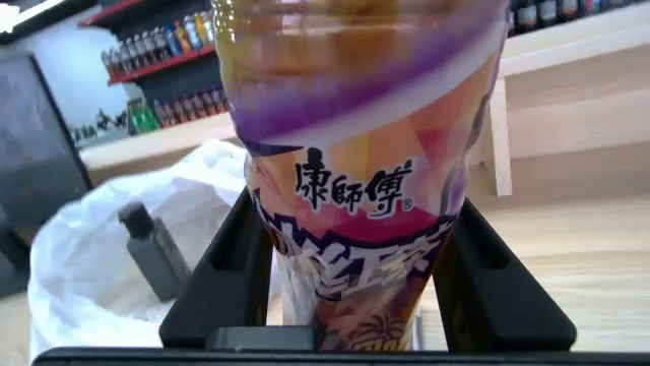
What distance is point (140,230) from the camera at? 16.3 in
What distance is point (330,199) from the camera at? 2.8 in
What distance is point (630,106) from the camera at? 16.8 in
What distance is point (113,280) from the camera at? 18.3 in
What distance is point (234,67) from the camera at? 2.5 in
